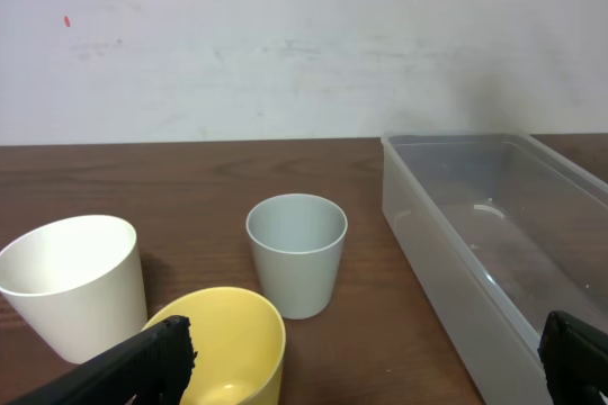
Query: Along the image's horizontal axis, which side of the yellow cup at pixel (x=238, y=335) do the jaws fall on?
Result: right
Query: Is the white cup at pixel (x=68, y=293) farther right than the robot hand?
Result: no
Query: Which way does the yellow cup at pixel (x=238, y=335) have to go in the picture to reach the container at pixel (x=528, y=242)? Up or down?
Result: up
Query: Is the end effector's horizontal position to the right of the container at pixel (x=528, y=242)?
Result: no
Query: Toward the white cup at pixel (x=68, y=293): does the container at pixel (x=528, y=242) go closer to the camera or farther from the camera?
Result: closer
